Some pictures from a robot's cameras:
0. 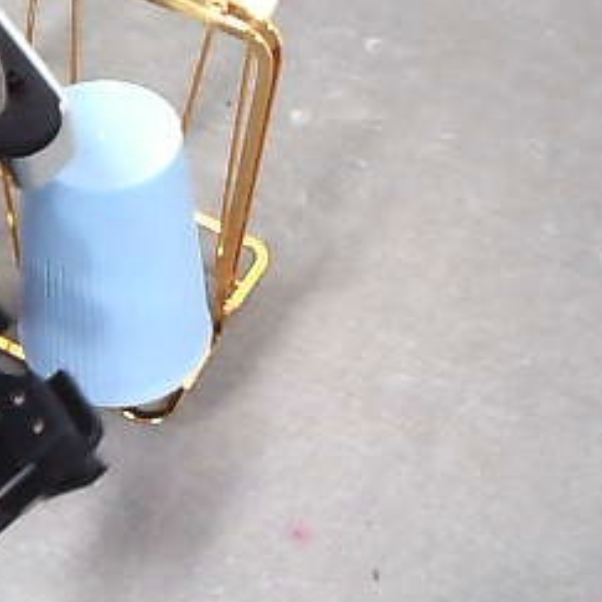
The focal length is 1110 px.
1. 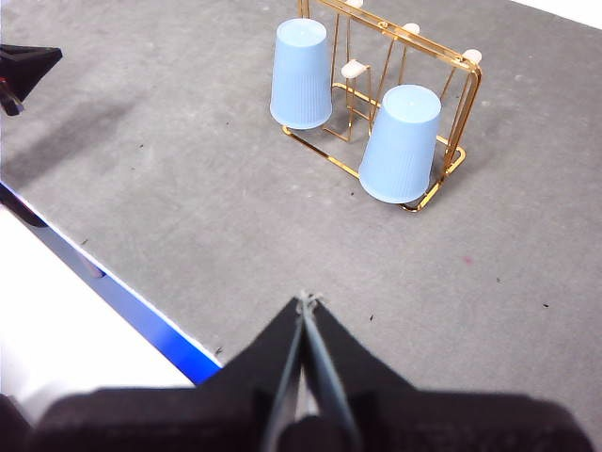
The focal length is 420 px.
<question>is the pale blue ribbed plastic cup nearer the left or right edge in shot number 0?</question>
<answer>Left.</answer>
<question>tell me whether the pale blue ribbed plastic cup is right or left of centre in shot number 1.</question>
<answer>Right.</answer>
